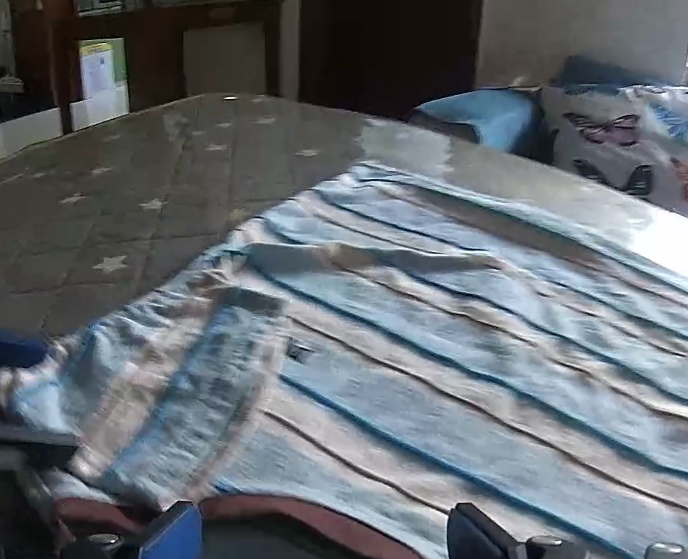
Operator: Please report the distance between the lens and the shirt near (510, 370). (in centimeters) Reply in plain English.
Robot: The shirt near (510, 370) appears at a camera distance of 27.2 centimeters.
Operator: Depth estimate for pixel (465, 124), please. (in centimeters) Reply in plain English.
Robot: The image puts pixel (465, 124) at a depth of 127.7 centimeters.
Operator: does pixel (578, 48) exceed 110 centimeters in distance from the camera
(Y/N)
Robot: Y
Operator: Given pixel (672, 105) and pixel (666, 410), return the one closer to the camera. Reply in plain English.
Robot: Comparing how far pixel (672, 105) and pixel (666, 410) are from the camera, the nearer is pixel (666, 410).
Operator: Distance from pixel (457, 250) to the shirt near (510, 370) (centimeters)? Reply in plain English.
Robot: Straight-line distance, the shirt near (510, 370) to pixel (457, 250): 13.2 centimeters.
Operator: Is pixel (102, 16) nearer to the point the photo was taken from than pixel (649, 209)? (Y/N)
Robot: N
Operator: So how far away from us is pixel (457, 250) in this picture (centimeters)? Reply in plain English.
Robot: The distance between the lens and pixel (457, 250) is 38.6 centimeters.
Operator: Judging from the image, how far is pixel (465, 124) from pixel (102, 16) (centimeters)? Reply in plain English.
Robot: A string stretched from pixel (465, 124) to pixel (102, 16) would measure 180.5 centimeters.
